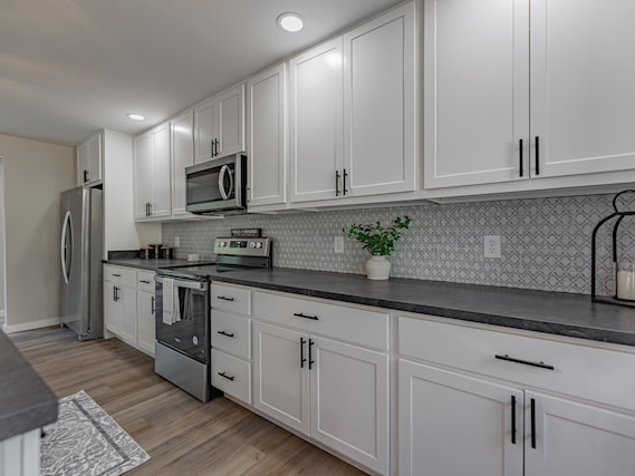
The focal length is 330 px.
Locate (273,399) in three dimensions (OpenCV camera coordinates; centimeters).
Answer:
(-25, 94, 196)

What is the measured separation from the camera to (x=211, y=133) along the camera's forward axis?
2.88 m

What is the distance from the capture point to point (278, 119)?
232 cm

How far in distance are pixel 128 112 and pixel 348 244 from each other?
2.58 m

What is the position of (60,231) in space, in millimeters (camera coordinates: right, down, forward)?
(-3347, -88, 4518)

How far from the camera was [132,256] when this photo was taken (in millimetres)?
4113

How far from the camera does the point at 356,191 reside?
6.26ft

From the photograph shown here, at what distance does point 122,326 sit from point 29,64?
241 cm

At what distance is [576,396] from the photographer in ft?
3.30

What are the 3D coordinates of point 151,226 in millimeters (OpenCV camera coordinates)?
(-2078, -141, 4282)

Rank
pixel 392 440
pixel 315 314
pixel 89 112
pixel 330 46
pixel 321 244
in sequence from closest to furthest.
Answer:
pixel 392 440 → pixel 315 314 → pixel 330 46 → pixel 321 244 → pixel 89 112

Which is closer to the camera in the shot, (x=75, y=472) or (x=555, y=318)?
(x=555, y=318)

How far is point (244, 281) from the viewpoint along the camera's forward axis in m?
2.08

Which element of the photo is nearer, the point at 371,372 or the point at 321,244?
the point at 371,372

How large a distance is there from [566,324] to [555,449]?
418 millimetres

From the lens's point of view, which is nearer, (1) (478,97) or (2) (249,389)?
(1) (478,97)

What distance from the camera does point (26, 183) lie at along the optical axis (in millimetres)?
4332

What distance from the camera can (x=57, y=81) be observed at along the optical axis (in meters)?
2.69

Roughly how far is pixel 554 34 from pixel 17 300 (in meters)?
5.75

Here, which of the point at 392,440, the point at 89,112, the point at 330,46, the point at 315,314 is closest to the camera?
the point at 392,440

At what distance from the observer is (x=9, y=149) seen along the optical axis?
165 inches

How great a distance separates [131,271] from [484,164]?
10.9 ft

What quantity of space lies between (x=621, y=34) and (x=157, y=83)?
9.34ft
